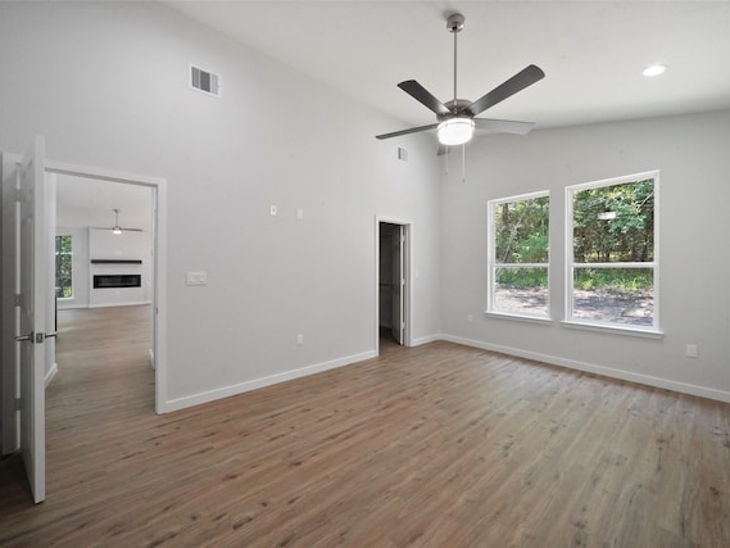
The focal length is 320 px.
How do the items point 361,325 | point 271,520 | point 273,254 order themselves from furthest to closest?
point 361,325 > point 273,254 > point 271,520

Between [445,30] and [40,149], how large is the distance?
3.07m

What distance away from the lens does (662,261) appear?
144 inches

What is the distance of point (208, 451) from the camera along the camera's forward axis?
2.37 meters

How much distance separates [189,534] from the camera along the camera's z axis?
162 centimetres

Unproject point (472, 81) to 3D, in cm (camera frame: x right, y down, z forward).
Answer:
(117, -210, 350)

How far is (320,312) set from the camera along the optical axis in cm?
412

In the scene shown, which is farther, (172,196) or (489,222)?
(489,222)

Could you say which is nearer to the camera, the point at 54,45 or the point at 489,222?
the point at 54,45

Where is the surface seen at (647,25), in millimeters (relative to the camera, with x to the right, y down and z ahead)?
(2076, -1833, 2365)

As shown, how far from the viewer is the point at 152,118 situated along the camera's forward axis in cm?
284

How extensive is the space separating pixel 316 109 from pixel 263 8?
1252mm

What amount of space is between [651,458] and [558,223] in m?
3.02

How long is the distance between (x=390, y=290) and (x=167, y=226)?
4458 millimetres

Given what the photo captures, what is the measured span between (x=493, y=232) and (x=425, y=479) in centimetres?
415

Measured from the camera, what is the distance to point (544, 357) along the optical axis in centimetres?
460

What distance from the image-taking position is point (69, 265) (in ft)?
34.9

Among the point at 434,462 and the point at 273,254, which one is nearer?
the point at 434,462

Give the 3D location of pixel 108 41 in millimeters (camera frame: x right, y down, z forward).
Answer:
(-2109, -1907, 2641)

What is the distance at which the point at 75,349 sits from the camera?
5263 millimetres

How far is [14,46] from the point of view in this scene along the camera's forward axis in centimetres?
228

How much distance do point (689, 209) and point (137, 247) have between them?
14667mm

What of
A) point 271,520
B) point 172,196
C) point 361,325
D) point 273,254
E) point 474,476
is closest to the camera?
point 271,520
